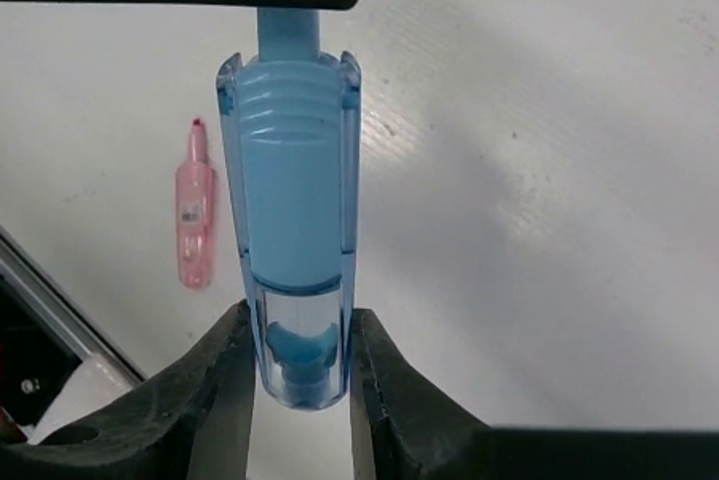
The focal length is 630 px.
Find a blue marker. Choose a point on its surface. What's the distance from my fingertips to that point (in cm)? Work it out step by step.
Where the fingertips would meet: pixel (302, 321), depth ≈ 14.9 cm
Blue marker: pixel (289, 104), depth ≈ 11.0 cm
Ahead = object depth − fingertip depth = 11.0 − 14.9 = -3.9 cm
Right of the fingertips ≈ -0.1 cm
Down from the fingertips ≈ -4.3 cm
Straight-line distance = √(ahead² + right² + down²) = √((-3.9)² + (-0.1)² + (-4.3)²) = 5.8 cm
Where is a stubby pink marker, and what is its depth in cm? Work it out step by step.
Location: (194, 180)
Edge pixels: (196, 119), (196, 288)
Apparent span = 288 − 119 = 169 px
Real span ≈ 11.8 cm
Distance = focal length × real span / apparent span = 630 × 11.8 / 169 = 44.0 cm
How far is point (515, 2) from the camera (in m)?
0.380
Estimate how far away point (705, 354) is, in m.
0.338
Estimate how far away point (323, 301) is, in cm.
13.2
